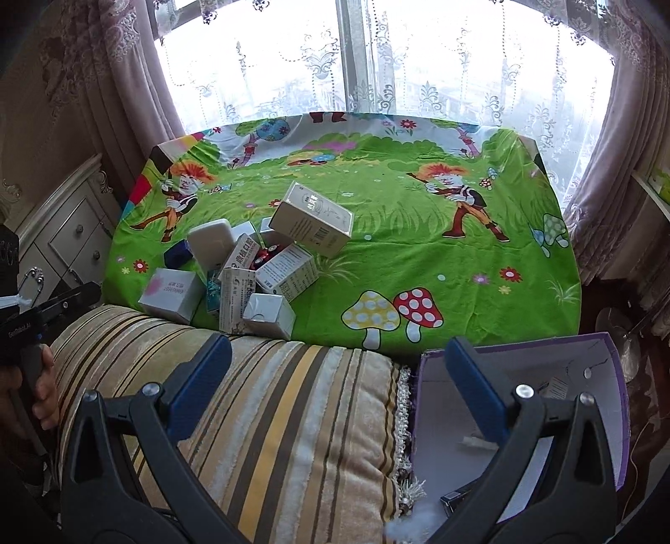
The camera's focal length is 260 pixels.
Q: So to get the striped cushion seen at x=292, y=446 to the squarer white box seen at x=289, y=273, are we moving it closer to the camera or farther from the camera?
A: farther
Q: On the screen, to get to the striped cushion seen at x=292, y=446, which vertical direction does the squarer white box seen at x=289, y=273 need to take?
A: down
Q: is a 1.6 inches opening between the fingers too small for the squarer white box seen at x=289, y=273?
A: yes
